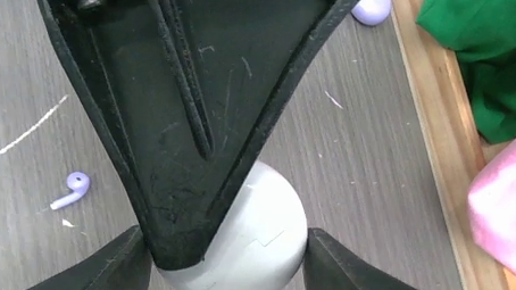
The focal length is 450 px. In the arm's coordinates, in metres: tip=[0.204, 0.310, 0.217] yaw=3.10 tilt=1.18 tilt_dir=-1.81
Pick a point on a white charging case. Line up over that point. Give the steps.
White charging case: at (256, 239)
Where the gripper would land: (226, 236)
Offset right in the image ≈ 0.000 m
Offset up in the image ≈ -0.004 m
Image right, in the arm's axes = (cos(yaw), sin(yaw)) = (cos(3.10), sin(3.10)) = (-0.999, 0.042)
Image up, in the arm's axes = (-sin(yaw), cos(yaw)) = (-0.042, -0.999)
Move = offset right * image right + offset up * image up = 0.000 * (-0.999, 0.042) + (-0.004) * (-0.042, -0.999) = (0.000, 0.004) m
New position = tip + move = (0.204, 0.310) + (0.000, 0.004) = (0.204, 0.314) m
Length of the move = sqrt(0.000^2 + 0.004^2) = 0.004 m
Lined up before moving (within 0.02 m)? 0.004 < 0.02, so yes
